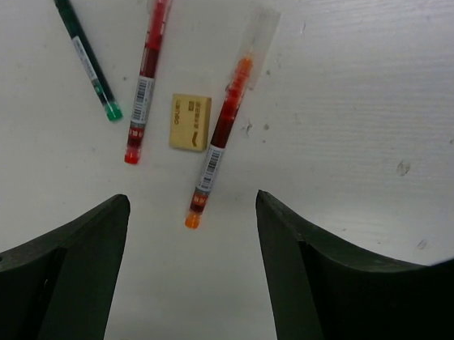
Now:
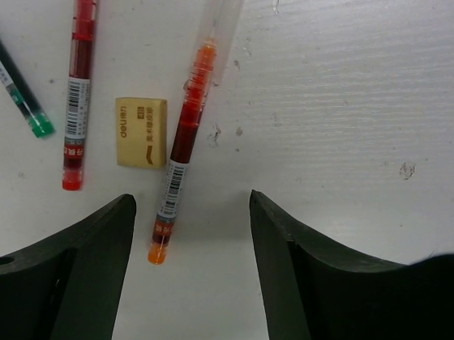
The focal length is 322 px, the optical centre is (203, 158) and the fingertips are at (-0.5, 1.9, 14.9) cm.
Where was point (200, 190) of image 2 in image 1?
[232, 171]
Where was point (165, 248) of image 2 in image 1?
[200, 216]
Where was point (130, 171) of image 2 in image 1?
[178, 151]
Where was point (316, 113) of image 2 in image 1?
[330, 116]
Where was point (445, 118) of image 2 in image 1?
[437, 126]
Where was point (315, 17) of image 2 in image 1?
[333, 40]
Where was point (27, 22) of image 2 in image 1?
[111, 33]
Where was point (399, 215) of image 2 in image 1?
[394, 206]
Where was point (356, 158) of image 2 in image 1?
[360, 154]
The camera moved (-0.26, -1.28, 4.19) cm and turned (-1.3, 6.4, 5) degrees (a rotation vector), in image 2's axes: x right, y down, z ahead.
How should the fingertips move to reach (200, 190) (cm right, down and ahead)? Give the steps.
Match in image 1: (232, 171)
Lens distortion: small
Without the rotation = (232, 171) rotated by (1.3, -6.4, -5) degrees = (197, 163)
Shift in y = 163 − 190 = -27 px
Pixels from centre = 163 − 158 = 5 px
Depth = (focal length × move down − pixels from centre × move ahead) ÷ shift = (322 × (-1.28) − 5 × 4.19) ÷ (-27) = (-412.16 − 20.95) ÷ (-27) = -433.11 ÷ (-27) = 16.0 cm
Right of the camera = (x − centre x) × depth ÷ focal length = (200 − 203) × 16.0 ÷ 322 = -0.1 cm
Down from the camera = (y − centre y) × depth ÷ focal length = (190 − 158) × 16.0 ÷ 322 = 1.6 cm
From the fingertips = (right, down, depth) − fingertips = (-0.1, 1.6, 16.0) − (-0.5, 1.9, 14.9) = (0.4, -0.3, 1.1) cm
Between the fingers? maybe
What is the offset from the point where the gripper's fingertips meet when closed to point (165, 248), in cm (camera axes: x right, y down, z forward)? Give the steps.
Match in image 1: (200, 216)
Lens distortion: small
Without the rotation = (200, 216) rotated by (1.3, -6.4, -5) degrees = (169, 210)
Shift in y = 210 − 248 = -38 px
Pixels from centre = 210 − 158 = 52 px
Depth = (focal length × move down − pixels from centre × move ahead) ÷ shift = (322 × (-1.28) − 52 × 4.19) ÷ (-38) = (-412.16 − 217.88) ÷ (-38) = -630.04 ÷ (-38) = 16.6 cm
Right of the camera = (x − centre x) × depth ÷ focal length = (165 − 203) × 16.6 ÷ 322 = -2.0 cm
Down from the camera = (y − centre y) × depth ÷ focal length = (248 − 158) × 16.6 ÷ 322 = 4.6 cm
From the fingertips = (right, down, depth) − fingertips = (-2.0, 4.6, 16.6) − (-0.5, 1.9, 14.9) = (-1.5, 2.7, 1.7) cm
Between the fingers? no
